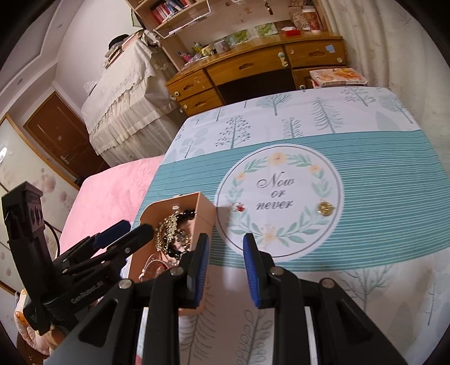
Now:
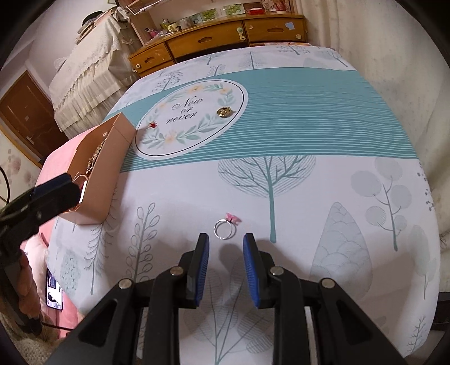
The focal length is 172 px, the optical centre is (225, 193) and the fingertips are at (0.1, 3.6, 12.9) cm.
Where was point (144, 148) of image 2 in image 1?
[237, 239]
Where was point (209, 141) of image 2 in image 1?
[316, 248]
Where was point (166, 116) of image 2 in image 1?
[253, 196]
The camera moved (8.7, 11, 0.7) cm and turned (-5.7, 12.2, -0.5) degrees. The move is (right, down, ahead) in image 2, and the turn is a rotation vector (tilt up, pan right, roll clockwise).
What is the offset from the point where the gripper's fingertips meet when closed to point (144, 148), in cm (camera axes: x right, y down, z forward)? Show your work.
Match in image 1: (237, 239)
Lens distortion: too large to triangulate
Estimated depth ≈ 23.2 cm
Right of the camera ≈ -12.1 cm
Down from the camera ≈ -6.8 cm
From the fingertips = (right, down, depth) - fingertips = (-12.1, -6.8, 23.2) - (0.1, 3.6, 12.9) = (-12.2, -10.4, 10.3) cm
If I closed now, would that point be between the fingertips? no
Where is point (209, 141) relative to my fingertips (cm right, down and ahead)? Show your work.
Match in image 1: (316, 248)
Lens distortion: too large to triangulate
Estimated depth ≈ 19.8 cm
Right of the camera = (x - centre x) · depth / focal length = (209 - 225) · 19.8 / 172 = -1.8 cm
Down from the camera = (y - centre y) · depth / focal length = (141 - 193) · 19.8 / 172 = -6.0 cm
From the fingertips = (right, down, depth) - fingertips = (-1.8, -6.0, 19.8) - (0.1, 3.6, 12.9) = (-1.9, -9.6, 6.9) cm
If I closed now, would that point be between the fingertips? no
